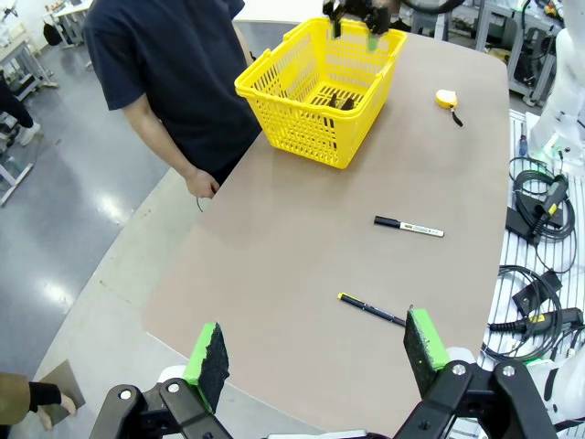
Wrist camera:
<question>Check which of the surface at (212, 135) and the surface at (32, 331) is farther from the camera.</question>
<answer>surface at (32, 331)</answer>
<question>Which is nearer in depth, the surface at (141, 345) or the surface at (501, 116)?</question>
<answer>surface at (501, 116)</answer>
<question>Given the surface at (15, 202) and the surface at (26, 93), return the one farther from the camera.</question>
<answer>surface at (26, 93)</answer>
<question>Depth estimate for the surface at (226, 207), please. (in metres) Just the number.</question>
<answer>0.68</answer>
